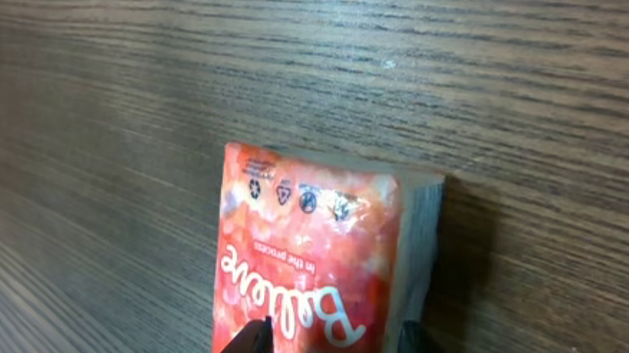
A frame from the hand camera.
Could you estimate how far the red-and-pink glossy snack packet near (x=309, y=271) is from the camera? A rough figure will do. around 10 centimetres
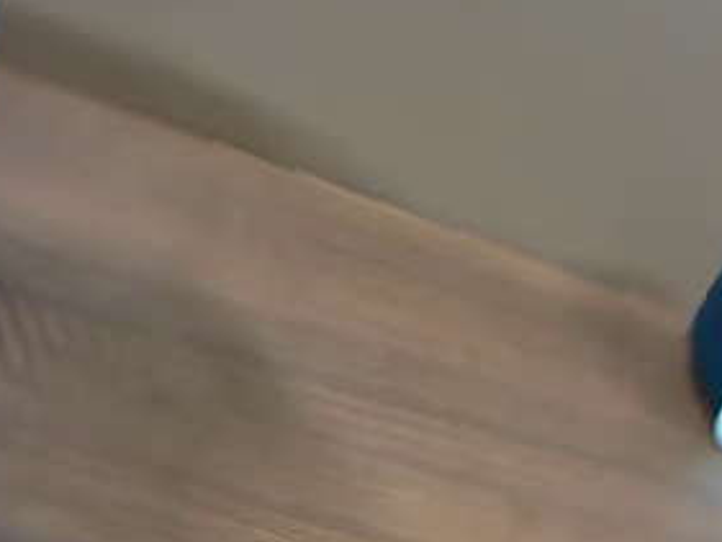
Could you estimate how far the point at (x=502, y=83) is from the camera? A rough figure will do. around 58 centimetres
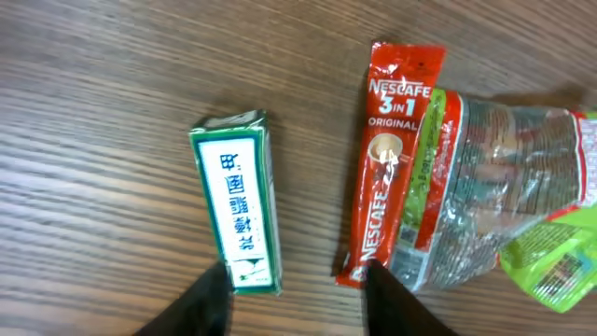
Could you estimate how far the red Nescafe sachet near (x=387, y=160) is from the camera? A rough figure will do. around 17 centimetres
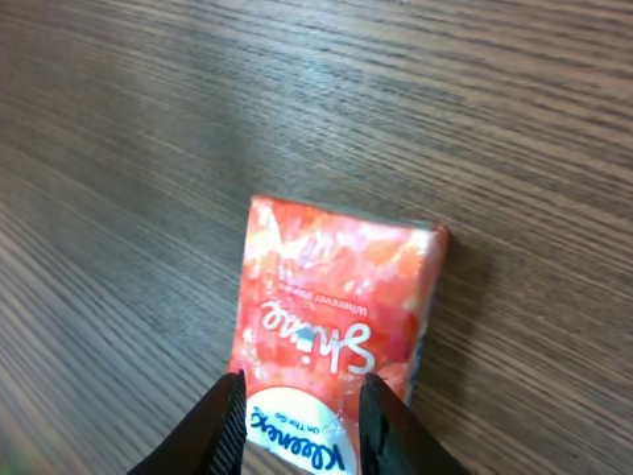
Could you estimate how far the brown wood-grain table near (x=82, y=158) is from the camera? A rough figure will do. around 20 centimetres
